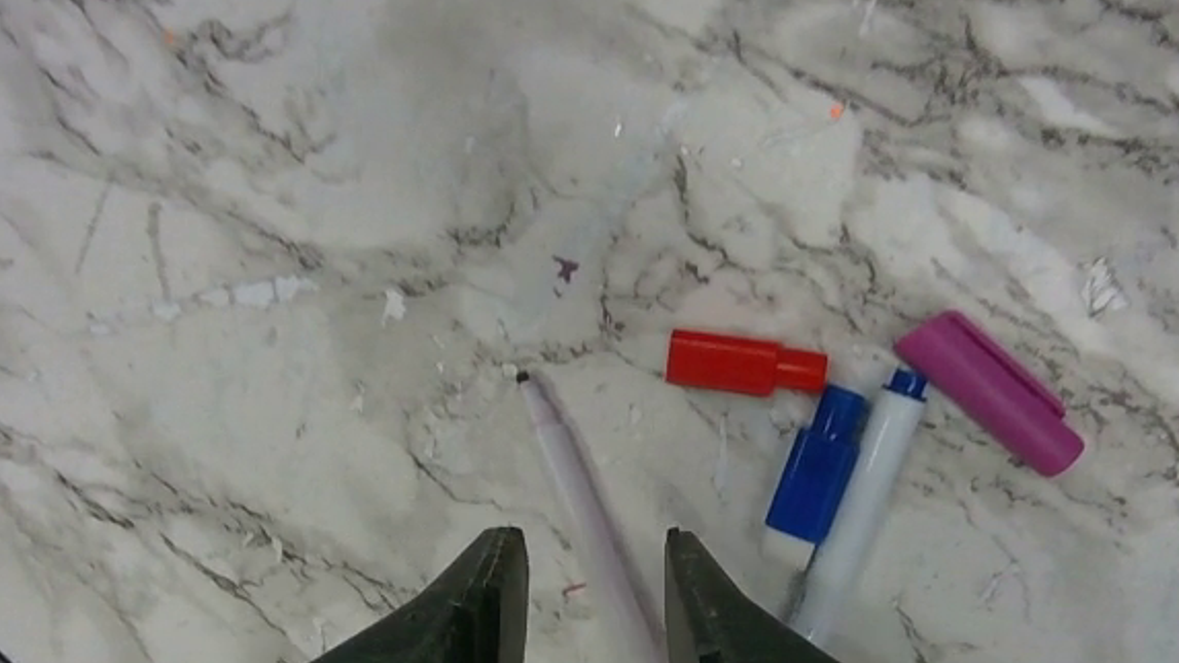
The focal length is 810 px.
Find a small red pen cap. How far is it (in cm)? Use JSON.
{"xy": [710, 361], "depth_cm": 17.2}
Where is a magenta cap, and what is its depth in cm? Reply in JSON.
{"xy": [961, 361], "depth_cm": 16.3}
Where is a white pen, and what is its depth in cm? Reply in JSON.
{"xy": [624, 608], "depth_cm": 19.9}
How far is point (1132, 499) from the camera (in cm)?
16.7
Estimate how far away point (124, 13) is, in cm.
21.2
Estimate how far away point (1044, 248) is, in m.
0.165
